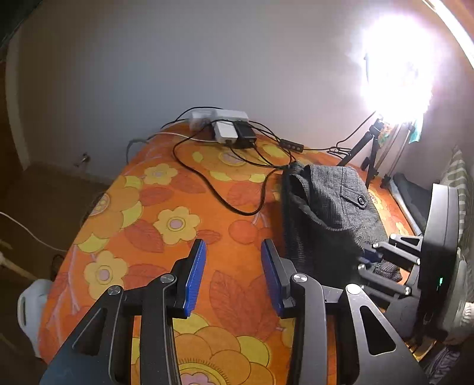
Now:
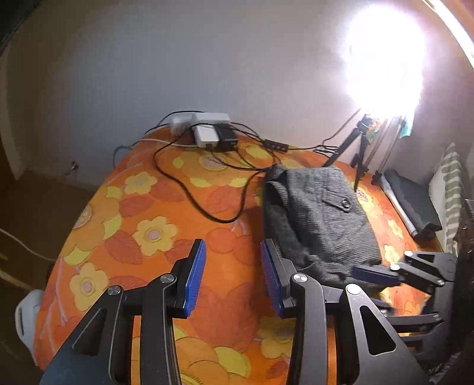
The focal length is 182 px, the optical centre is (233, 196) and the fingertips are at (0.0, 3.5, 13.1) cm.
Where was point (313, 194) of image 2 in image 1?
[333, 189]
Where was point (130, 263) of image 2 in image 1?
[151, 251]
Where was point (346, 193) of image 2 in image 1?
[362, 191]
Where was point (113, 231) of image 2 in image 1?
[133, 219]
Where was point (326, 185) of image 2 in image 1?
[344, 182]
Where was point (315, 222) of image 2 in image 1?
[336, 213]
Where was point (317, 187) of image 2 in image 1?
[336, 183]
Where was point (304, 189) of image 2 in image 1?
[325, 184]
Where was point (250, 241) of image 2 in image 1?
[271, 233]
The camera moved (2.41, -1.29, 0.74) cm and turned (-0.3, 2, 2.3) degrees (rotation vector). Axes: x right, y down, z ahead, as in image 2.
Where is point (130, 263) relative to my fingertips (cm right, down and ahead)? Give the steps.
In image 1: (151, 251)
Lens distortion: too large to triangulate
Depth by eye: about 19.5 cm
Right of the camera: about -13.1 cm
Down from the camera: about 8.6 cm
From the fingertips = (right, down, depth) - fingertips = (-13.1, 8.6, 19.5) - (0.0, 3.5, 13.1) = (-13.1, 5.1, 6.4) cm
Is that point where the fingertips would close? no
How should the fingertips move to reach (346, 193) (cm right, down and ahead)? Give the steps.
In image 1: (362, 191)
Lens distortion: too large to triangulate
Depth by eye: about 28.7 cm
Right of the camera: about 20.7 cm
Down from the camera: about -0.5 cm
From the fingertips = (right, down, depth) - fingertips = (20.7, -0.5, 28.7) - (0.0, 3.5, 13.1) = (20.7, -4.0, 15.6) cm
Is that point where the fingertips would close? no
